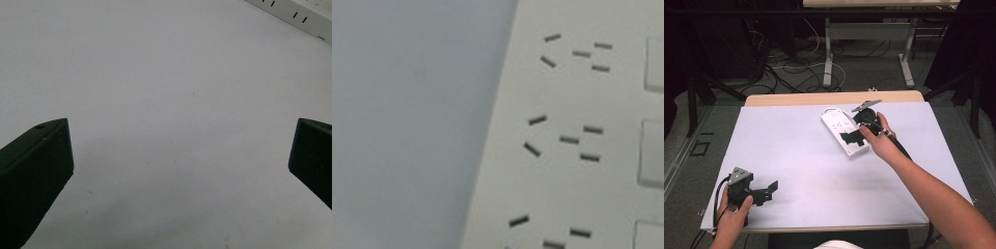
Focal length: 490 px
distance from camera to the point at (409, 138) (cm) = 22.8
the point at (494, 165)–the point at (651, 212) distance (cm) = 6.3
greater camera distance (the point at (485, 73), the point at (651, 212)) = point at (485, 73)
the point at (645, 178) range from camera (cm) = 18.7
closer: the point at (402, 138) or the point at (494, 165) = point at (494, 165)
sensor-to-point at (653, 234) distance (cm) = 17.7
